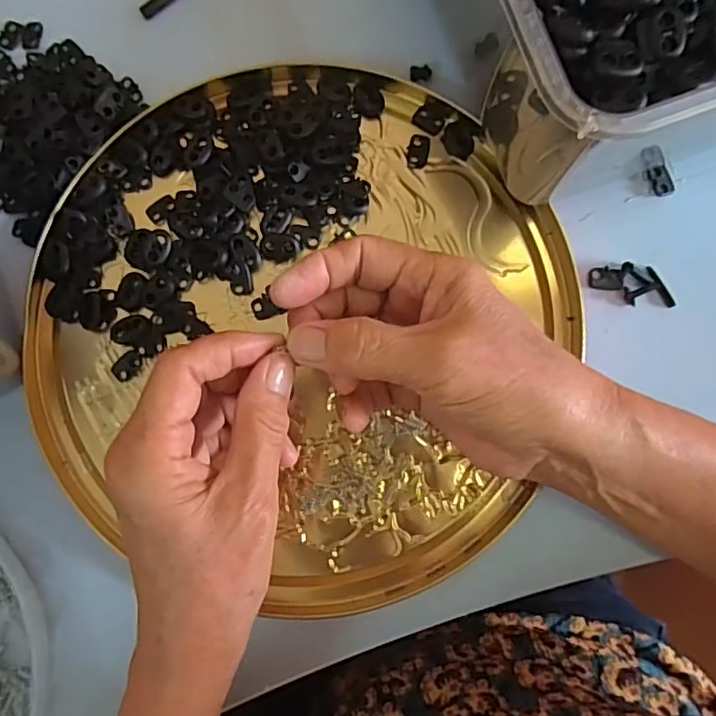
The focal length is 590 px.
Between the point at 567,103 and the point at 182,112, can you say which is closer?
the point at 567,103

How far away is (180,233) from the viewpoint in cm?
33.5

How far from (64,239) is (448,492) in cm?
25.4

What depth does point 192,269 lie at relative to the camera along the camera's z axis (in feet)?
1.090

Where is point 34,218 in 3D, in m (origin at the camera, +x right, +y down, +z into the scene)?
(-0.189, -0.081, 0.331)

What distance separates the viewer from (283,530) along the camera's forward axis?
1.045ft

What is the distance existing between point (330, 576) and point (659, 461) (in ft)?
0.561

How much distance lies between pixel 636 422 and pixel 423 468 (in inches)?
4.74

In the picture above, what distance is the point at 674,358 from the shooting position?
0.342 meters

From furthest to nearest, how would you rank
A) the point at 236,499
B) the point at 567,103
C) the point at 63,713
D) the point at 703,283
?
1. the point at 703,283
2. the point at 63,713
3. the point at 236,499
4. the point at 567,103

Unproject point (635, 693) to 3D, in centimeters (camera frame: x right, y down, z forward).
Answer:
(16.2, 19.8, 36.9)

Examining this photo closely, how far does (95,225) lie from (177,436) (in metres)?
0.172

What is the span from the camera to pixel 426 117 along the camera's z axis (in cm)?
34.9

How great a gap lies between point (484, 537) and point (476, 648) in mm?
107

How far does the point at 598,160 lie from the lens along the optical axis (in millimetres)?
345

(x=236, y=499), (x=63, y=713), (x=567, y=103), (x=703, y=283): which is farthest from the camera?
(x=703, y=283)

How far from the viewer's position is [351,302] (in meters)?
0.270

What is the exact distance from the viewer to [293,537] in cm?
31.8

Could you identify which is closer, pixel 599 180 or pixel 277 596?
pixel 277 596

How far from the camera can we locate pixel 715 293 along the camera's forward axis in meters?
0.341

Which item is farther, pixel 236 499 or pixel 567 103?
pixel 236 499

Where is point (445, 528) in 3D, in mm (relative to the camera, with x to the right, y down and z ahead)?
(46, 90, 323)

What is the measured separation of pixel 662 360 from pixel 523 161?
0.441 feet
